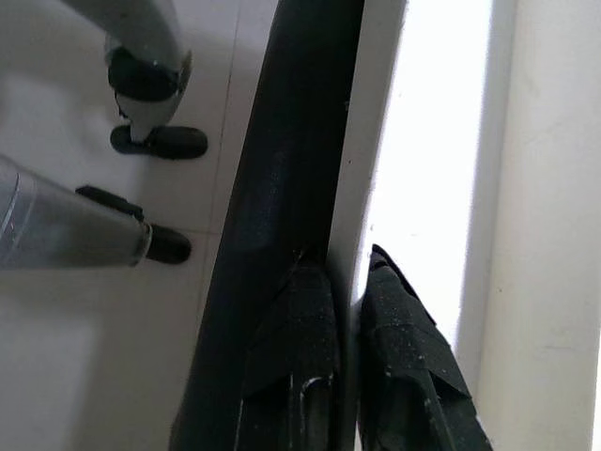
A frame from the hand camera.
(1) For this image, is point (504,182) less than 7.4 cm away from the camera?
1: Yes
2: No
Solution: 2
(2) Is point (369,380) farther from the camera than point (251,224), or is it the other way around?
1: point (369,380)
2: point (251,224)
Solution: 2
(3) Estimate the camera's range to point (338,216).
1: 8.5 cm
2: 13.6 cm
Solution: 1
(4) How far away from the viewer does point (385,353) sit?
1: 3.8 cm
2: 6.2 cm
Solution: 2
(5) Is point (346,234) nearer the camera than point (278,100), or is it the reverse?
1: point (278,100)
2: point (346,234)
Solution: 2
